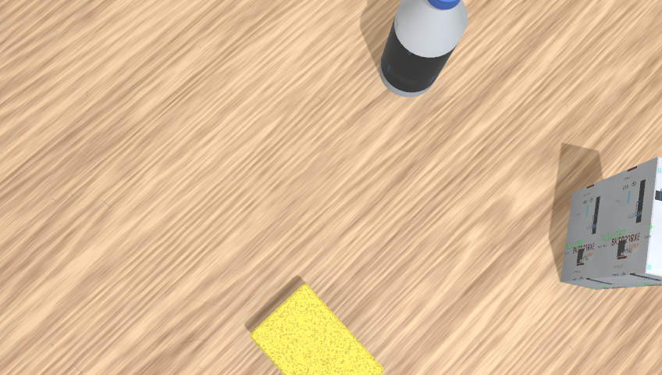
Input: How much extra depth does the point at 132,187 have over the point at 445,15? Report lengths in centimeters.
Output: 11.4 centimeters.
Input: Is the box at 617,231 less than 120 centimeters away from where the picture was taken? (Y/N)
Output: Y.
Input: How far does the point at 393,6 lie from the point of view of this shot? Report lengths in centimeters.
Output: 67.1 centimeters.
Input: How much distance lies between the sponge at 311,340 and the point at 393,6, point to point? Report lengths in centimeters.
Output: 36.0 centimeters.
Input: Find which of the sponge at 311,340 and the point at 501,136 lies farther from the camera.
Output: The point at 501,136.
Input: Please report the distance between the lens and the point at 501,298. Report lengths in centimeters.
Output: 61.7 centimeters.
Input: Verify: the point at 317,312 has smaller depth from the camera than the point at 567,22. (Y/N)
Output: Y.
